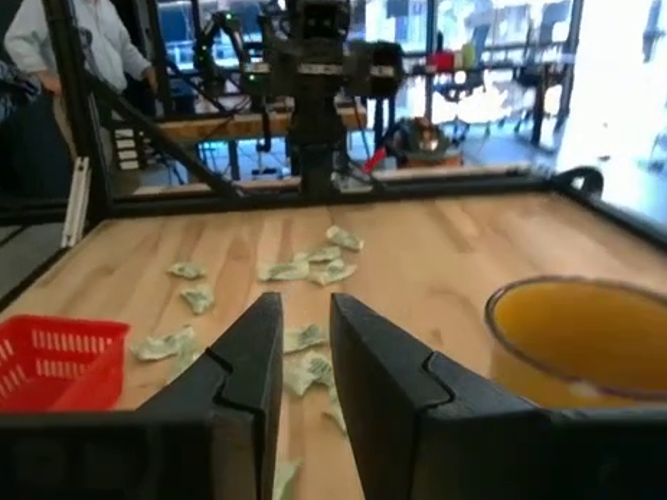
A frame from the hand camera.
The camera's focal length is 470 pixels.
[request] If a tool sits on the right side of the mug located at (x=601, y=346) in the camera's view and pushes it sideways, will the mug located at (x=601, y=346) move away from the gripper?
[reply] no
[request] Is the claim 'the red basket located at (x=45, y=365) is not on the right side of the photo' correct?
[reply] yes
